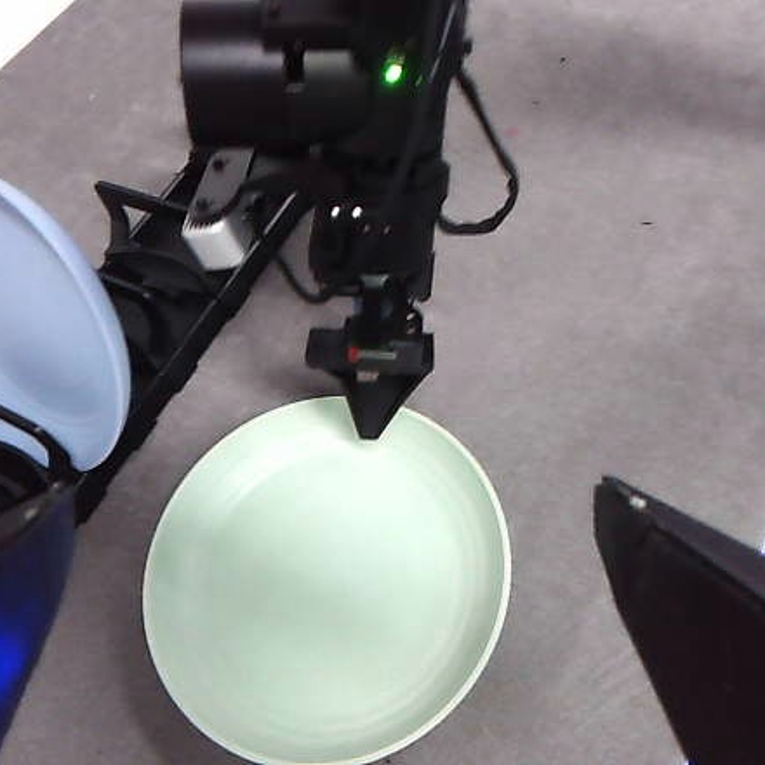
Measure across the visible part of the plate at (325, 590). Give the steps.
True size ≈ 20.1 cm
Edges: (145, 581), (508, 581)
Apparent size = 508 - 145 = 363 px
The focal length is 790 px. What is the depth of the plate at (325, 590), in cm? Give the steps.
Depth = focal length · true size / apparent size = 790 · 20.1 / 363 = 43.7 cm
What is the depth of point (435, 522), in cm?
44.5
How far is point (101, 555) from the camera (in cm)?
48.8
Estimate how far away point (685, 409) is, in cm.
45.2
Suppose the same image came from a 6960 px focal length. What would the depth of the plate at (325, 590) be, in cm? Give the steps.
Depth = focal length · true size / apparent size = 6960 · 20.1 / 363 = 385.4 cm
